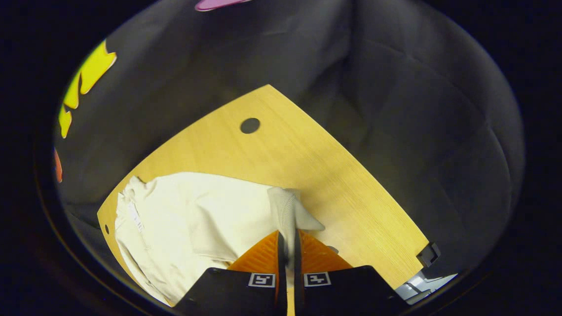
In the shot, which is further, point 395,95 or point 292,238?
point 395,95

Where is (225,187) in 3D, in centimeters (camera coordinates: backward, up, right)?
(-32.5, -7.3, -12.1)

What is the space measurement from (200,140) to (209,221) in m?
0.26

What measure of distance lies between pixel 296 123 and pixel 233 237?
1.122ft

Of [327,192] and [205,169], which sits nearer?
[327,192]

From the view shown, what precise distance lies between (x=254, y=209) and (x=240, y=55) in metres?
0.47

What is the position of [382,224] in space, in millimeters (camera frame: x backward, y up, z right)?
(-246, -155, 204)

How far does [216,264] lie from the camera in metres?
0.23

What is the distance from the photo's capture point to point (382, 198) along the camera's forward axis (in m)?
0.28

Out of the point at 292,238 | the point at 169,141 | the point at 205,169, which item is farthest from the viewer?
the point at 169,141

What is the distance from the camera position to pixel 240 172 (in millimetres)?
347

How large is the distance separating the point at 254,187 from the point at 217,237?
0.15 metres

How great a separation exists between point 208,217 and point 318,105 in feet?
2.40

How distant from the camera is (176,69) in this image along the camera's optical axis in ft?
0.95

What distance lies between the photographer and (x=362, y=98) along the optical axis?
56.9 centimetres

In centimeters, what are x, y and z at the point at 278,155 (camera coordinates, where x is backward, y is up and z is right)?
(-36.1, 0.6, -0.7)

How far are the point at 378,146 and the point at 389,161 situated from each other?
0.316 feet

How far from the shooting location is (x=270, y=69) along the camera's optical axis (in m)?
0.47

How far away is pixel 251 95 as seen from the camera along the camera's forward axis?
0.50 m

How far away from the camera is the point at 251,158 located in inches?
14.33

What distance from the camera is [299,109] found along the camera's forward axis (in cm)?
43.7

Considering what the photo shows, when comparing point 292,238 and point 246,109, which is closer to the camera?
point 292,238

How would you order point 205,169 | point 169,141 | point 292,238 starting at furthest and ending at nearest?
1. point 169,141
2. point 205,169
3. point 292,238
